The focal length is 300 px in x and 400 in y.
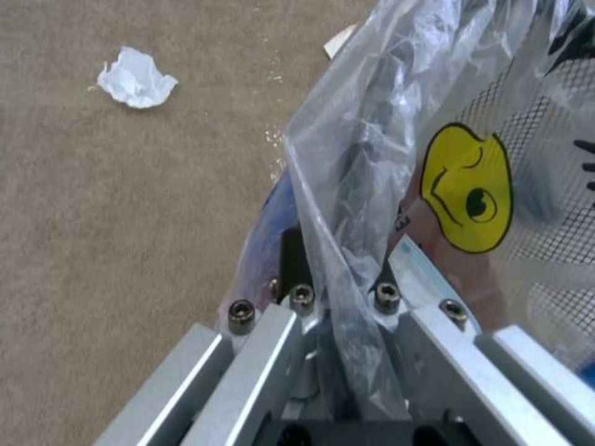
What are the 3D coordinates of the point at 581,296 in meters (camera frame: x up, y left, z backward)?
(-0.033, -0.167, -0.175)

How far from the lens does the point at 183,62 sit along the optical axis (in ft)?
1.76

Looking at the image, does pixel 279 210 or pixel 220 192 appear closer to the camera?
pixel 279 210

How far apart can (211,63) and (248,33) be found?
9.8 centimetres

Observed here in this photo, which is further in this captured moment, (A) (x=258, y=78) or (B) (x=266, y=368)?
(A) (x=258, y=78)

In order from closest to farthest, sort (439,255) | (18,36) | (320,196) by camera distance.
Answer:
1. (320,196)
2. (439,255)
3. (18,36)

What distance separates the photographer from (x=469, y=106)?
167 mm

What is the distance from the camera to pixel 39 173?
16.38 inches

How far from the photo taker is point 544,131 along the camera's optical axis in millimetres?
155

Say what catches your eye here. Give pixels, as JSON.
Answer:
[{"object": "clear printed liner", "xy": [471, 185]}]

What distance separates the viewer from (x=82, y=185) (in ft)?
1.39

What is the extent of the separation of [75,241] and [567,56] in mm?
495

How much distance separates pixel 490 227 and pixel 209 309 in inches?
13.14

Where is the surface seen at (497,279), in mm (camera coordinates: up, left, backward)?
(-30, -142, -211)

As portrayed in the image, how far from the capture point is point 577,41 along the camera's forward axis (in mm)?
130

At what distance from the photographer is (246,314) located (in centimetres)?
9.1

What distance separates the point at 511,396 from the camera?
6.1 cm

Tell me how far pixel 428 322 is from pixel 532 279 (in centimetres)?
16.2
